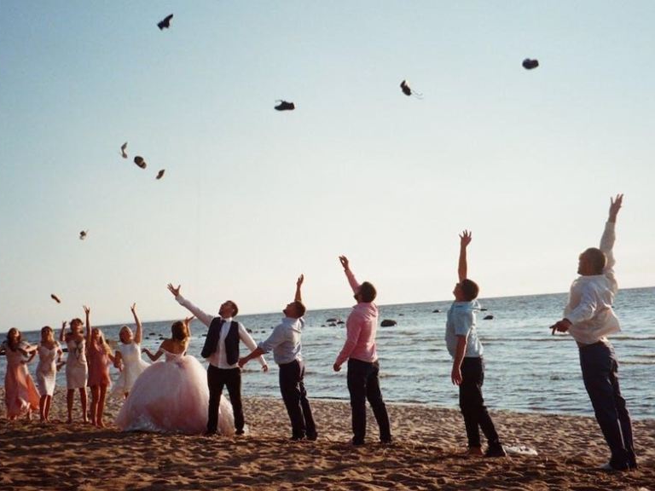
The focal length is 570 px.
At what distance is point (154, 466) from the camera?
22.0ft

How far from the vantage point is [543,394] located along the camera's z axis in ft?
62.6

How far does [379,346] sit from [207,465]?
129ft

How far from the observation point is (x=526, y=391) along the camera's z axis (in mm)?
19841

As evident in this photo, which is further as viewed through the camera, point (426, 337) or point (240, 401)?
point (426, 337)

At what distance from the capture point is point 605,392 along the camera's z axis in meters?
6.55

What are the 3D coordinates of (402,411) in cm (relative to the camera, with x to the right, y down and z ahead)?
(221, 488, 1684)

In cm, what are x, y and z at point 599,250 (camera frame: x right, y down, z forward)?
(316, 6, 677)

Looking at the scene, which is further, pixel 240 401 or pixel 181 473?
pixel 240 401

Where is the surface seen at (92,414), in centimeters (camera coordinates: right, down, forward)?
(-479, 345, 1133)

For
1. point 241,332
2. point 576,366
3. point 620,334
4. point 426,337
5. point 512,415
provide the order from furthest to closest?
1. point 426,337
2. point 620,334
3. point 576,366
4. point 512,415
5. point 241,332

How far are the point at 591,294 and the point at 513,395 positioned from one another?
46.2 ft

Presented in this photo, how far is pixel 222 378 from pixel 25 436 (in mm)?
3165

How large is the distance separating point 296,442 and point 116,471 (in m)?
3.06

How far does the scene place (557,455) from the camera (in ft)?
33.6

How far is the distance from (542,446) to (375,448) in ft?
15.8

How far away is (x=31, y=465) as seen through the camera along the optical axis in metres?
6.67

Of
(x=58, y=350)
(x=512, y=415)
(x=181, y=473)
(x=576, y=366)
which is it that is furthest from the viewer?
(x=576, y=366)

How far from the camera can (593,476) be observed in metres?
6.56

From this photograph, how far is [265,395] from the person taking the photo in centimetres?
2227

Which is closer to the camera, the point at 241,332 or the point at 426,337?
the point at 241,332

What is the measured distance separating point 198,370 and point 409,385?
49.2ft

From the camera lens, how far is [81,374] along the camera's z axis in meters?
11.4
